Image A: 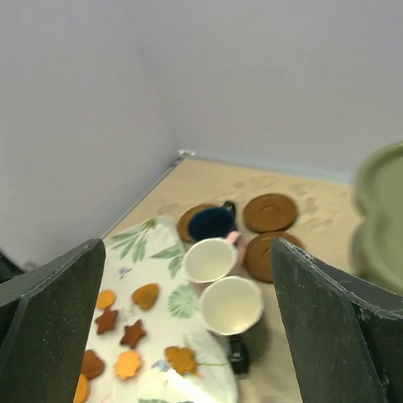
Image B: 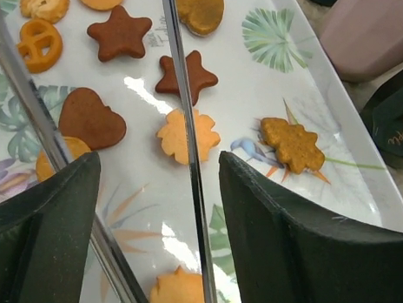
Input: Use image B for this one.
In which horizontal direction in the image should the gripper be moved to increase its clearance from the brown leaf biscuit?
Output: Left
